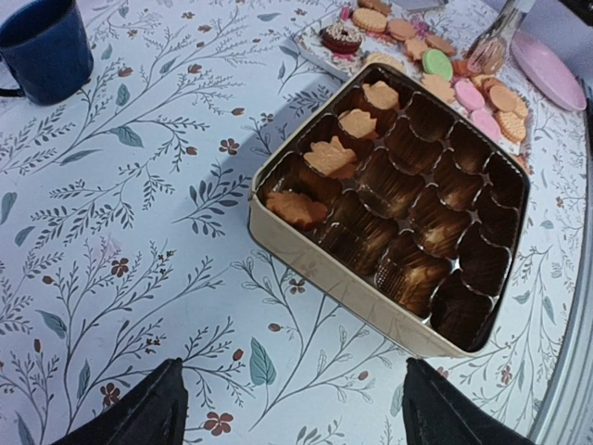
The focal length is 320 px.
(1) In the approach direction, what's the distance between the fingertips and the tin near column 323, row 269?
A: 15 cm
B: 9 cm
C: 5 cm
Solution: B
(2) For this frame, decide whether the end effector is aligned with the tin near column 323, row 269 to within 5 cm.
A: No
B: Yes
Solution: B
